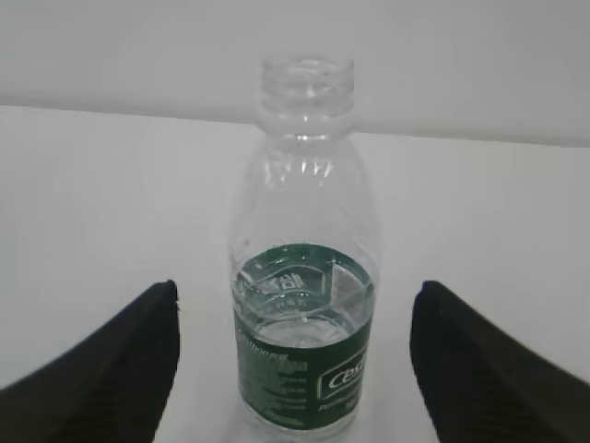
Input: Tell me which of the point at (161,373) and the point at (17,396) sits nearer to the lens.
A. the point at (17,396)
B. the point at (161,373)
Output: A
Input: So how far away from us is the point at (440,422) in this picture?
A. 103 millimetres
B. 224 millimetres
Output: A
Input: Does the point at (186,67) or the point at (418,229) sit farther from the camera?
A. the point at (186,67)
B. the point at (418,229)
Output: A
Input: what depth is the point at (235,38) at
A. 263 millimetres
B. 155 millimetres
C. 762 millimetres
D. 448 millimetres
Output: D
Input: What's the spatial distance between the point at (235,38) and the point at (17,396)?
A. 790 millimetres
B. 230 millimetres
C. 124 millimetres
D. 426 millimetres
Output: D
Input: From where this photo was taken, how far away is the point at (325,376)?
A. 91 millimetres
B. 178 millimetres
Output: B
